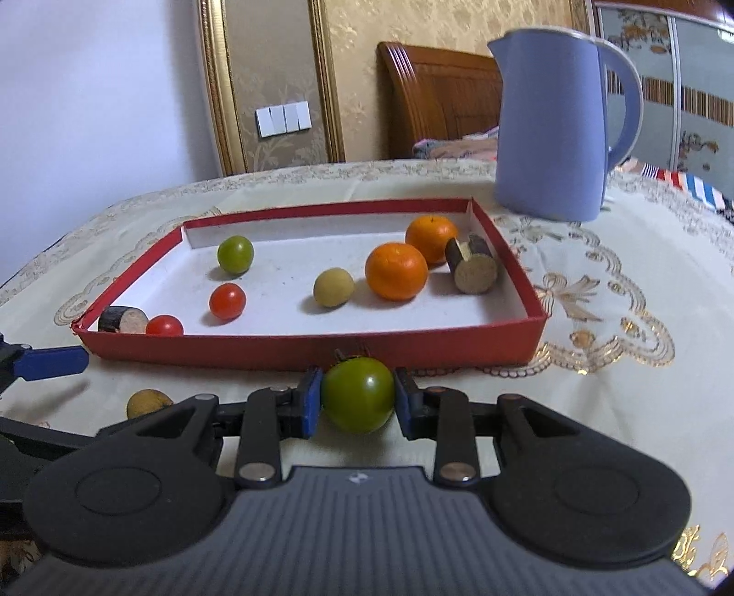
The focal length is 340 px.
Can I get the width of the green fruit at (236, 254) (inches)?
1.4

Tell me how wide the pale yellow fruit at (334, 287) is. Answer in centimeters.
3.0

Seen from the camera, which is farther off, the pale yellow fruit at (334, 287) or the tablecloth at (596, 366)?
pale yellow fruit

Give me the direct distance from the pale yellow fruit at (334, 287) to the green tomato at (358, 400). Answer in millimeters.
117

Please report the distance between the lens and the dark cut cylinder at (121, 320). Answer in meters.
0.197

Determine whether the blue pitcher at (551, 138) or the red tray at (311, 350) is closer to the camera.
red tray

